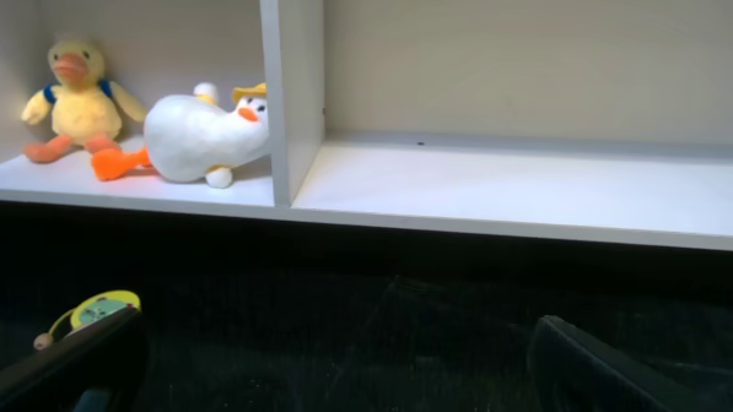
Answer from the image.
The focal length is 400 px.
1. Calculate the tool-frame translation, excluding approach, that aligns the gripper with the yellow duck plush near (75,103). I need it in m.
left: 0.279 m, then down: 0.038 m
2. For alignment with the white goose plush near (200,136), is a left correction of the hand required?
yes
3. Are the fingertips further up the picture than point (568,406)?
yes
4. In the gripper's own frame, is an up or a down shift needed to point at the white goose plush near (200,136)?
down
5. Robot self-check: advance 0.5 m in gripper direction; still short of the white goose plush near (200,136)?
no
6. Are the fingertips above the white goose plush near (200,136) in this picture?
no
